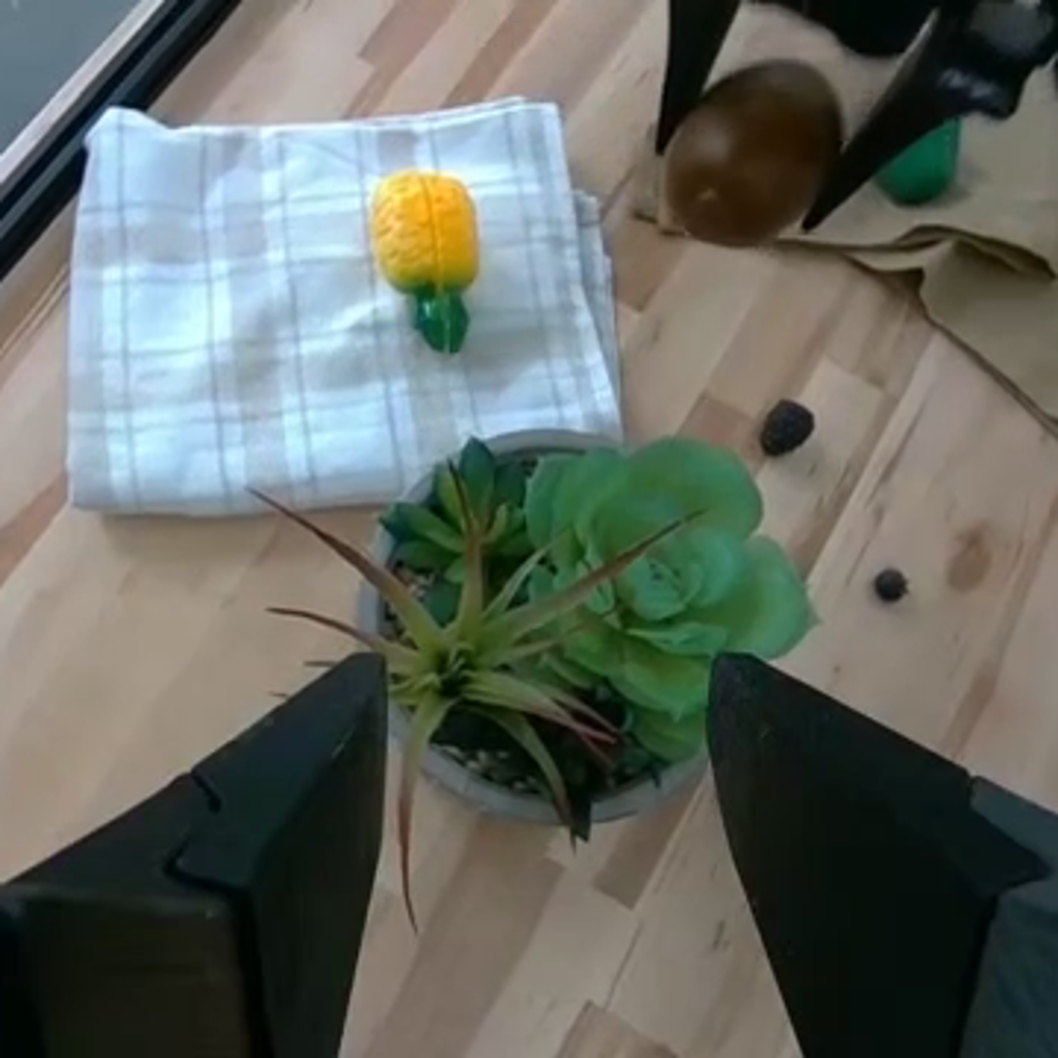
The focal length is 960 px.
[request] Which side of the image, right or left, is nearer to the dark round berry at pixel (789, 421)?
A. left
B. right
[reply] B
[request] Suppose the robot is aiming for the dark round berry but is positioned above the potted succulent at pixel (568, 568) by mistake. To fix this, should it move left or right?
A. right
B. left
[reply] A
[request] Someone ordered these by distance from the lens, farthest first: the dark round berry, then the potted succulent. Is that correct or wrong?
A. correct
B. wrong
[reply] A
